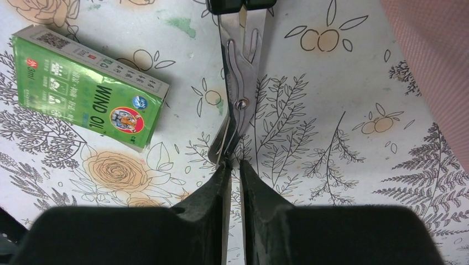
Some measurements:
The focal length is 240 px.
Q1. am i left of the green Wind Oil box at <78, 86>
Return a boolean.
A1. False

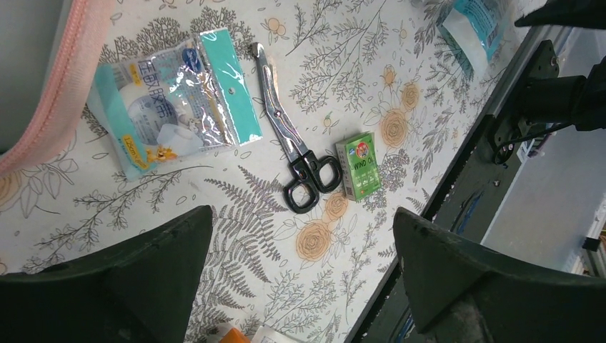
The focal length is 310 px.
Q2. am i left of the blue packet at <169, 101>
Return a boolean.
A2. False

